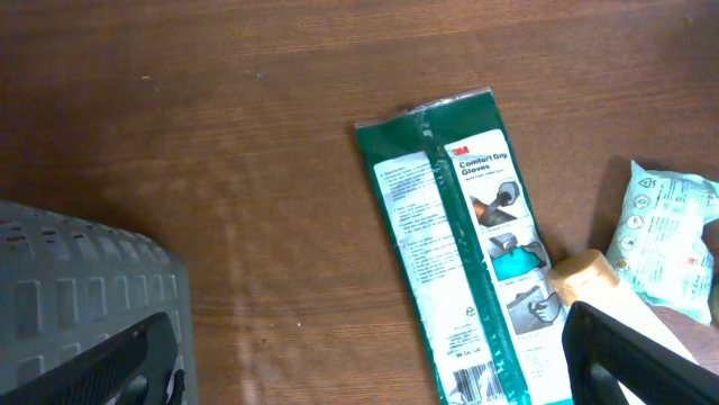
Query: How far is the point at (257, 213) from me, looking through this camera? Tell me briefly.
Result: Estimated at 14.3 inches.
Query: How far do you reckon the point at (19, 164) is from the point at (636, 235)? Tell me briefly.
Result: I get 24.2 inches.
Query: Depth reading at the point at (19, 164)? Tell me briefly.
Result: It's about 15.4 inches away.
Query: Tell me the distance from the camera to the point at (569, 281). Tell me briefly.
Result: 11.8 inches from the camera.
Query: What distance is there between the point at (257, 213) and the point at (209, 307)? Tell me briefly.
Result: Best guess: 4.0 inches.
